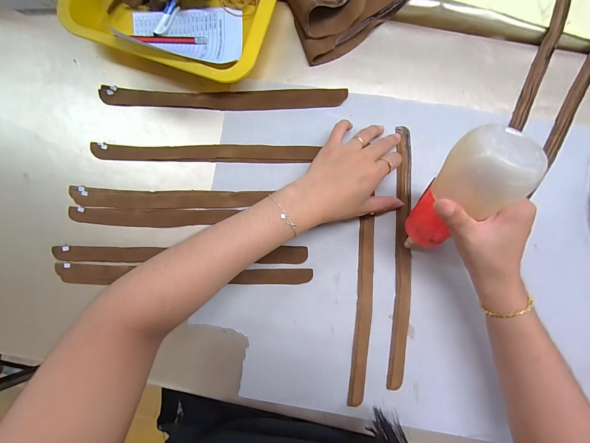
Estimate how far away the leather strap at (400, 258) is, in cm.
33.8
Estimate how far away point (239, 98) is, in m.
0.36
